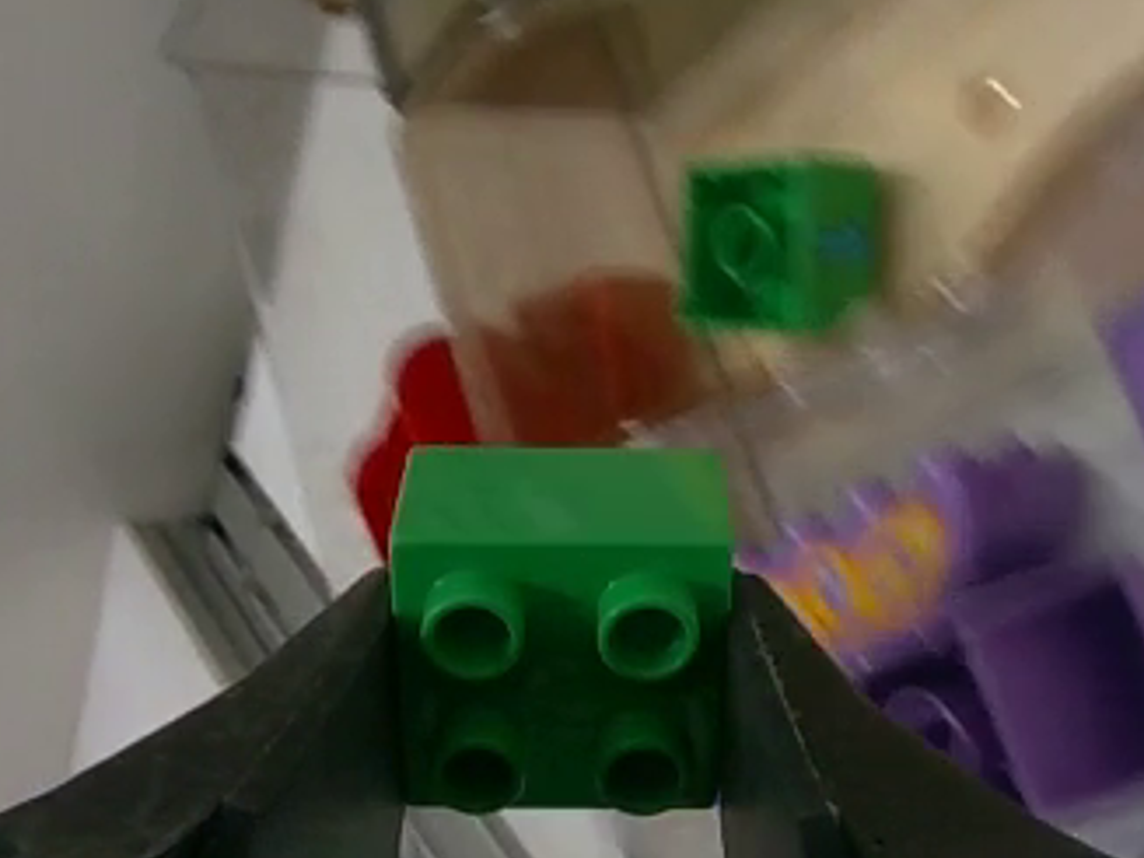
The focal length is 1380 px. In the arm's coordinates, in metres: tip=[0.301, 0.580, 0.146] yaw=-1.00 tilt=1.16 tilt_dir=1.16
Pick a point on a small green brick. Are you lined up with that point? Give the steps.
Small green brick: at (558, 558)
Spot straight below the gripper: (1018, 562)
Offset right in the image ~ 0.021 m (as if seen from straight overhead; perspective puts the point's pixel left of the landing spot)
Offset up in the image ~ 0.008 m
Image right, in the arm's axes = (cos(yaw), sin(yaw)) = (cos(-1.00), sin(-1.00)) = (0.540, -0.841)
Image up, in the arm's axes = (-sin(yaw), cos(yaw)) = (0.841, 0.540)
Move = offset right * image right + offset up * image up = 0.021 * (0.540, -0.841) + 0.008 * (0.841, 0.540) = (0.018, -0.013) m
Target = tip + move = (0.301, 0.580) + (0.018, -0.013) = (0.319, 0.567) m
Distance to move = sqrt(0.018**2 + (-0.013)**2) = 0.022 m
Lined up (within 0.02 m)? 0.022 >= 0.02, so no
